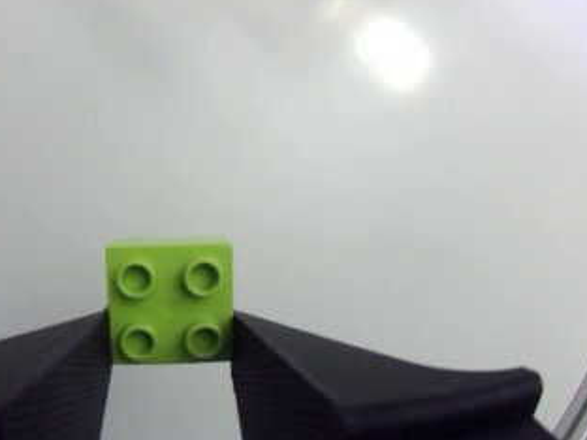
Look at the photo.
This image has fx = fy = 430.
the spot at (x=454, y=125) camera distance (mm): 294
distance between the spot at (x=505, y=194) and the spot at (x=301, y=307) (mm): 188
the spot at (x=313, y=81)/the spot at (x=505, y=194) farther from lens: spot at (x=505, y=194)
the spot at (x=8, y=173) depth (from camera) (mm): 191
